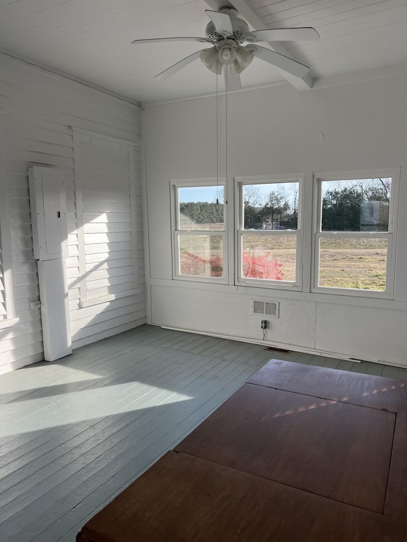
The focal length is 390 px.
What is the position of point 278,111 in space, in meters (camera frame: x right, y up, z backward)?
(0.84, 1.77, -4.32)

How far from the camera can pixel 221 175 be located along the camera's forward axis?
4.75m

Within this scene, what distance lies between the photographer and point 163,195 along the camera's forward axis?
17.1 feet

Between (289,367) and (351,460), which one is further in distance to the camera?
(289,367)

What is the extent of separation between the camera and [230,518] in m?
1.14

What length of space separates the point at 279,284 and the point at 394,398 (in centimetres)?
276

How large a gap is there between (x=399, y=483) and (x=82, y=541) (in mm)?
1005

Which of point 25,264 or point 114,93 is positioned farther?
point 114,93

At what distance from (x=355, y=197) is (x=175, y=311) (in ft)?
8.83

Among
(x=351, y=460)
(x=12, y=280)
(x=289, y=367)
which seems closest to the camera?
(x=351, y=460)

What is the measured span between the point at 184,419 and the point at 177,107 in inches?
149

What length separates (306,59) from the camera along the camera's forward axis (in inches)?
142

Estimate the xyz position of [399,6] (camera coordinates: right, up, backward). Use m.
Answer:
(1.35, 1.82, -2.68)

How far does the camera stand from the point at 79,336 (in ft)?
15.0

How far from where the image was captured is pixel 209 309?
16.6ft

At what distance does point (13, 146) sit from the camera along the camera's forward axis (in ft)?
12.2

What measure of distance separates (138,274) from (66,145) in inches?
75.0

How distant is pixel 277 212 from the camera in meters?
4.51

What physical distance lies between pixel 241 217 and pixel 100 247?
5.76 ft

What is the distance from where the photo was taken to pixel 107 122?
4.75 m

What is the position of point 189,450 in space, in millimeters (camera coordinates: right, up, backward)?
(-52, -688, -1489)

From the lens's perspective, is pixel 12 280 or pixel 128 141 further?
pixel 128 141

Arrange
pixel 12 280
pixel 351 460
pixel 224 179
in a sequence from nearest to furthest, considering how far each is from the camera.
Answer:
1. pixel 351 460
2. pixel 12 280
3. pixel 224 179
